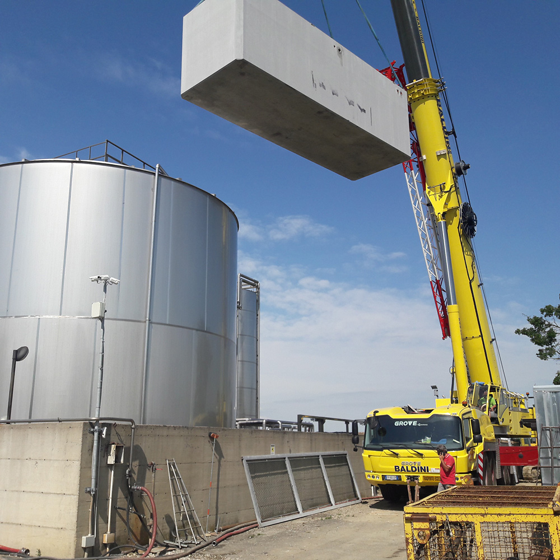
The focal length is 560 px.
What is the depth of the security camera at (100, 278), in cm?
1118.8
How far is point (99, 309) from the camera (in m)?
11.188
